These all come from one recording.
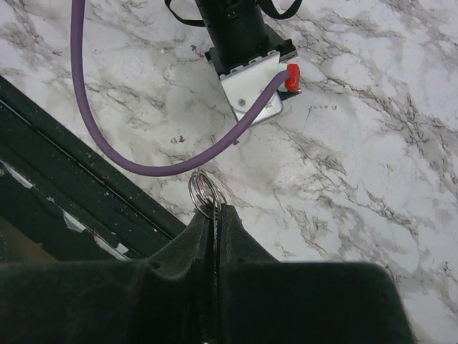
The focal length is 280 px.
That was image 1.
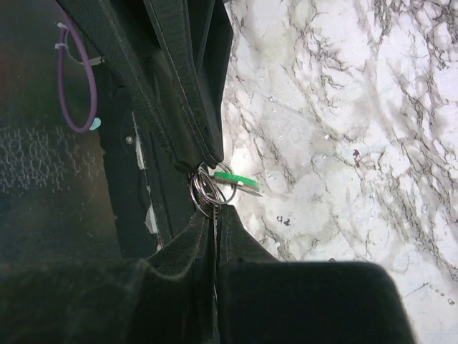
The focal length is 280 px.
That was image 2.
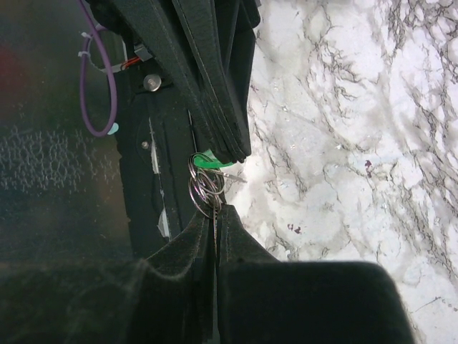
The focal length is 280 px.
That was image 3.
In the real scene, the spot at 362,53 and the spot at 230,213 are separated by 15.8in, point to point.
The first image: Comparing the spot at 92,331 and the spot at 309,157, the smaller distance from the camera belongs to the spot at 92,331.
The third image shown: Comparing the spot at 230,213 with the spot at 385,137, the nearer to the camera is the spot at 230,213.
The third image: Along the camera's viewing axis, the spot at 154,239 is 16.7in out.
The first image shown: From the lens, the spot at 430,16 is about 16.6in away.
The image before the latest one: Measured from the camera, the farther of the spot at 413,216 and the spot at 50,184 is the spot at 50,184.
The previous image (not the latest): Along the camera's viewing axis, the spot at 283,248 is 15.4in out.
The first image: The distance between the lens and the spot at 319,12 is 16.4in.
